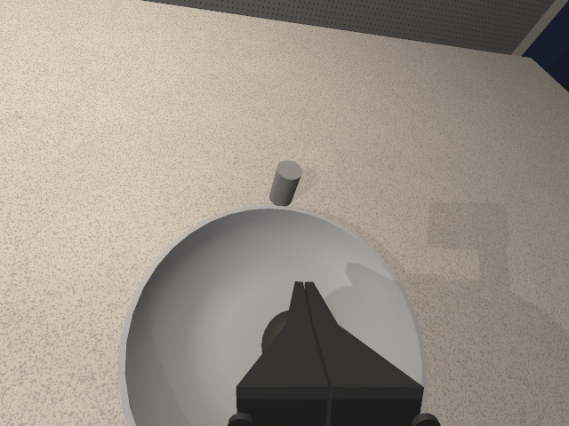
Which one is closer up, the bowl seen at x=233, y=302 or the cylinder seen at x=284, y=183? The bowl is nearer the lens.
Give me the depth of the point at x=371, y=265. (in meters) Close to 0.215 m.
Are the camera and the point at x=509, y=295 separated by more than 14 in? No
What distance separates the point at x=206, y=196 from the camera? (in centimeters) 25.6 cm, roughly.
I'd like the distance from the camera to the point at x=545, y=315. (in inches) Estimated at 10.2 in.
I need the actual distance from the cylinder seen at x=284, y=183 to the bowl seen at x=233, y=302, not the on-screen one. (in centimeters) About 9.7 cm.
